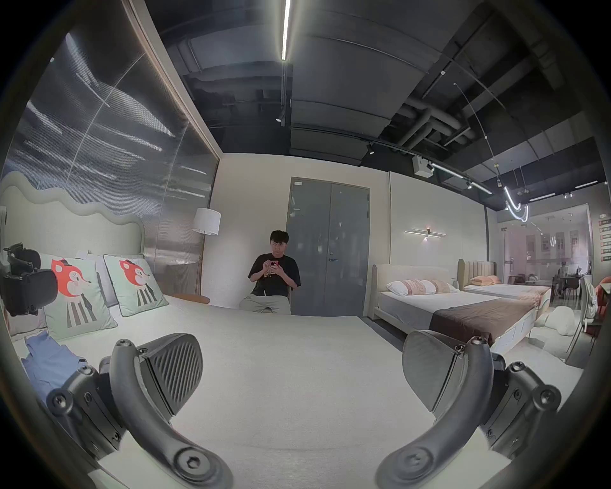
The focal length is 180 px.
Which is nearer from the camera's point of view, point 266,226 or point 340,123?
point 340,123

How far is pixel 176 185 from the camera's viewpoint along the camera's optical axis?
1.805 m

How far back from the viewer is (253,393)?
1.379 feet

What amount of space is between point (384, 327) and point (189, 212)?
132.47 inches

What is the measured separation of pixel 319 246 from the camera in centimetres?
299.0

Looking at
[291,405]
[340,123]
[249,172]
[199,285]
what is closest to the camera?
[291,405]

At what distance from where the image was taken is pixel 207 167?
8.368ft

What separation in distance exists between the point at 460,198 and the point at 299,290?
14.561 feet

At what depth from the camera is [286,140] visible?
10.083 feet

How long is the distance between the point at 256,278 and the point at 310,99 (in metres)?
2.172

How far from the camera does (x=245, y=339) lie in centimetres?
79.5

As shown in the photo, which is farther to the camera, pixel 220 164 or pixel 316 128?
pixel 220 164

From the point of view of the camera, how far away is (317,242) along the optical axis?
2991 millimetres

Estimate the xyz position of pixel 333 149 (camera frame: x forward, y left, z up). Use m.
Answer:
(2.804, -0.482, 1.642)

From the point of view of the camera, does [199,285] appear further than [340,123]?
Yes

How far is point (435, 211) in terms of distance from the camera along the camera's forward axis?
3236mm

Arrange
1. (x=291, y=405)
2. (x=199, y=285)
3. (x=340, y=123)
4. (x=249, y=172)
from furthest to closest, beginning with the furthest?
(x=249, y=172)
(x=199, y=285)
(x=340, y=123)
(x=291, y=405)

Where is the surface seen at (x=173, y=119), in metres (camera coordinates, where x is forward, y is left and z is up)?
(1.369, 1.521, 1.455)

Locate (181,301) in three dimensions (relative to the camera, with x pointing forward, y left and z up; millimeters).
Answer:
(1170, 981, -442)

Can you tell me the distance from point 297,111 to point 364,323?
8.185 feet

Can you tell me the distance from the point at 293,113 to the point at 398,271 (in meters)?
2.951

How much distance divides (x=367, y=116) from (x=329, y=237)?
1.956 metres

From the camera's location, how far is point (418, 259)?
122.43 inches
